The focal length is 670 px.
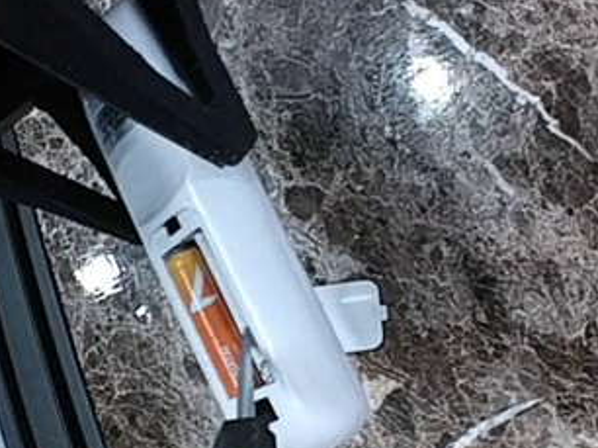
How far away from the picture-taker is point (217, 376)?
18.0cm

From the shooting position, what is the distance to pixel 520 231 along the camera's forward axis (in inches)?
9.99

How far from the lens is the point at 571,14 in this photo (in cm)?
26.6

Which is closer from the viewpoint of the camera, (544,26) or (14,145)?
(544,26)

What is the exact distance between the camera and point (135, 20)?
0.17m

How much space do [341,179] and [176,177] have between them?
118 millimetres

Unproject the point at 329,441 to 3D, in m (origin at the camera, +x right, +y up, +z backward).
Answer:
(0.008, -0.057, -0.169)

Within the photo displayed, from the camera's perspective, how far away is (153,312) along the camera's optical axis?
0.29 metres

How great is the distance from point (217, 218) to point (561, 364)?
0.15 metres

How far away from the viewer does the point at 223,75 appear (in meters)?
0.17

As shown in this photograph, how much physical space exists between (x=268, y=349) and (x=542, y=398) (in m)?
0.13

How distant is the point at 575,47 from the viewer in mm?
262

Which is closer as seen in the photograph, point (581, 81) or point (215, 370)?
point (215, 370)

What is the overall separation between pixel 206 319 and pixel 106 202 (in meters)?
0.05

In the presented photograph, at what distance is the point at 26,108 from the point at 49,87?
10 millimetres

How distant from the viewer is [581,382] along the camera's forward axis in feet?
0.77

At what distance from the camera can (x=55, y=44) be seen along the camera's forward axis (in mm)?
141

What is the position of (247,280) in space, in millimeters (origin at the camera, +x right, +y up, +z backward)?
(-13, -14, -170)

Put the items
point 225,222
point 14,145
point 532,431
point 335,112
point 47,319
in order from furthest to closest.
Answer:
1. point 14,145
2. point 47,319
3. point 335,112
4. point 532,431
5. point 225,222

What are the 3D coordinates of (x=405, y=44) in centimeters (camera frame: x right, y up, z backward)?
(4.7, 7.9, -28.6)

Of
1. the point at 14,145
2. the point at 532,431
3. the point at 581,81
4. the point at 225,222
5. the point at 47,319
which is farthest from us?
the point at 14,145
